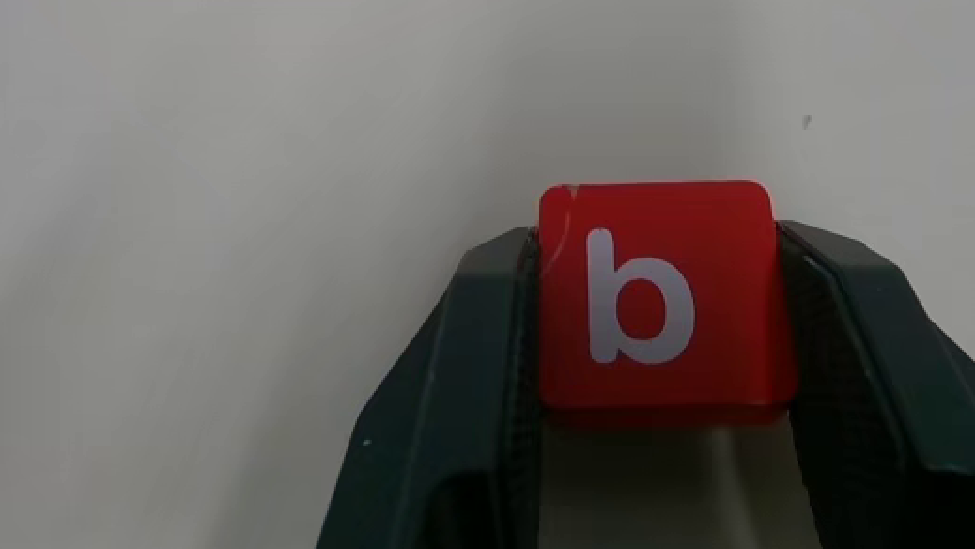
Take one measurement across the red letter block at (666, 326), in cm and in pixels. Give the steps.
Real size ≈ 2.9 cm
Endpoints: (665, 185), (668, 424)
Apparent size = √((668 - 665)² + (424 - 185)²) = 239 px
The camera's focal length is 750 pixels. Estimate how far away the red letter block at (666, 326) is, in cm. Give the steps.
Distance = focal length · real size / apparent size = 750 · 2.9 / 239 = 9.1 cm
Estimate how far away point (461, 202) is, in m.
0.116
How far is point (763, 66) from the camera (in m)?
0.129
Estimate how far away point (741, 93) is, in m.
0.126
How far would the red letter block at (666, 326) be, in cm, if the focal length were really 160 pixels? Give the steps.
Distance = focal length · real size / apparent size = 160 · 2.9 / 239 = 1.9 cm
